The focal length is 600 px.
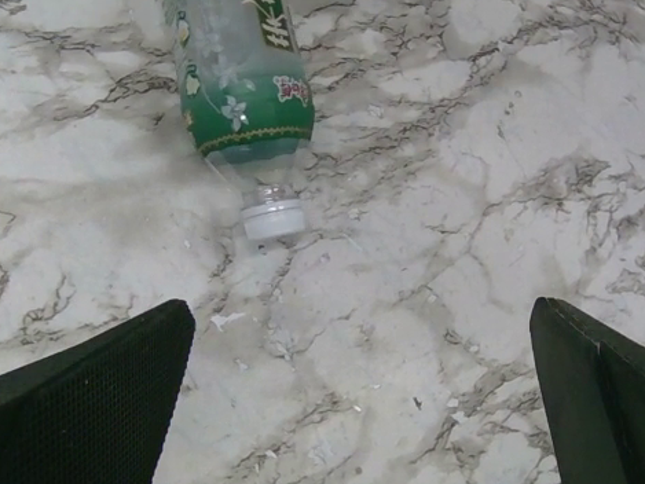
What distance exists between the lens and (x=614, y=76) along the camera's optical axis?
1.529 ft

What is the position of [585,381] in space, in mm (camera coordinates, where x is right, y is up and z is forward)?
(50, -27, 109)

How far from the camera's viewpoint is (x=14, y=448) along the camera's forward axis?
0.082m

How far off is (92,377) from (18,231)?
22.0cm

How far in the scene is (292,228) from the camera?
31.2 centimetres

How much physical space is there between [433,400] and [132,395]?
11.05 inches

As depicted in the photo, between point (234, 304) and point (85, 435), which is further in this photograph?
point (234, 304)

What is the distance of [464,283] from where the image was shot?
38.6 centimetres

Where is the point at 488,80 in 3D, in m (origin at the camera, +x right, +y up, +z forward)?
(0.119, 0.115, 0.413)

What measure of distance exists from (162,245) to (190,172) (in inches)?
1.64

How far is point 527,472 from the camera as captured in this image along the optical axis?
0.388 meters

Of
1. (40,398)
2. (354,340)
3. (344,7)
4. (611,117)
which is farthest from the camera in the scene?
(611,117)

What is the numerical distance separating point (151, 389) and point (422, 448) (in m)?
0.270

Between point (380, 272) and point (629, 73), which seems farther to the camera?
point (629, 73)

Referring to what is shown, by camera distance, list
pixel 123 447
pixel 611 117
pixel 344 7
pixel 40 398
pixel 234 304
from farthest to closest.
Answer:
1. pixel 611 117
2. pixel 344 7
3. pixel 234 304
4. pixel 123 447
5. pixel 40 398

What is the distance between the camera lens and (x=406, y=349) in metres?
0.365

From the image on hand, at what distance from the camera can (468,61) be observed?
409mm

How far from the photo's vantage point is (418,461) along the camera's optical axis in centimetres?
35.9

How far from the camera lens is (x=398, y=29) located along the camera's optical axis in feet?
1.276

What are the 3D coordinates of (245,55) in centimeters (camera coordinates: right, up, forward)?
(-3.5, 8.6, 27.9)

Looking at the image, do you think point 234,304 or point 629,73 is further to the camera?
point 629,73

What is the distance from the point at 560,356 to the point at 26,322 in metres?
0.251

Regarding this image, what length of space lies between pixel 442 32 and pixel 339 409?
10.15 inches
